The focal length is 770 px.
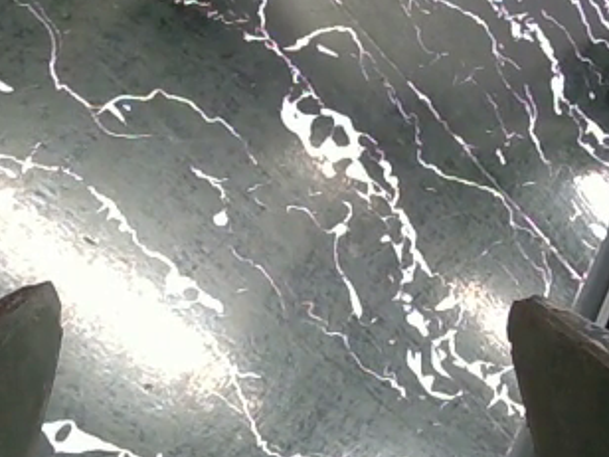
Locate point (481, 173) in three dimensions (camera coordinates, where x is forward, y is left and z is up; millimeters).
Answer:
(387, -89, 28)

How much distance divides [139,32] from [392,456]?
0.692 feet

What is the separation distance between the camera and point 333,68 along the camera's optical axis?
1.110 feet

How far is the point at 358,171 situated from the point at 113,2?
0.415 feet

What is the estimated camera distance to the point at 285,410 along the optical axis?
317mm

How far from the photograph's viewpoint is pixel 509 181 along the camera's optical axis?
0.397 meters

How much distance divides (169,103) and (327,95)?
75 millimetres

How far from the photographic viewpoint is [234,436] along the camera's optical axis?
303 mm

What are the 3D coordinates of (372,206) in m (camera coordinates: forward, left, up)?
(0.347, -0.031, 0.010)

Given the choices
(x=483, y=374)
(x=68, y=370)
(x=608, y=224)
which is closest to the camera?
(x=68, y=370)

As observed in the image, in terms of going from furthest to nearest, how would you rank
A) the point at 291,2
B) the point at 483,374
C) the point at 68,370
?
the point at 483,374 → the point at 291,2 → the point at 68,370

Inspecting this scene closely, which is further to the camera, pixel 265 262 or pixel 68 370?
pixel 265 262

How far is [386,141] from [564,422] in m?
0.241

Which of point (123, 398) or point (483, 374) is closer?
point (123, 398)

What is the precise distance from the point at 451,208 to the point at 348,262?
68mm

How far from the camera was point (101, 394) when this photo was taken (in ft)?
0.902

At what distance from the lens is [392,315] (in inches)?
13.79

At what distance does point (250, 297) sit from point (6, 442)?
191 mm

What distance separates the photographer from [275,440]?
0.314 meters

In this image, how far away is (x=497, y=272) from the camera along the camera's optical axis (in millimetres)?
390

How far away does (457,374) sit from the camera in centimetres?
37.1

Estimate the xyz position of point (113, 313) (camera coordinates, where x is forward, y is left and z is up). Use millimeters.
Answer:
(279, 69, -31)

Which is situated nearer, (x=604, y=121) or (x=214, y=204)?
(x=214, y=204)
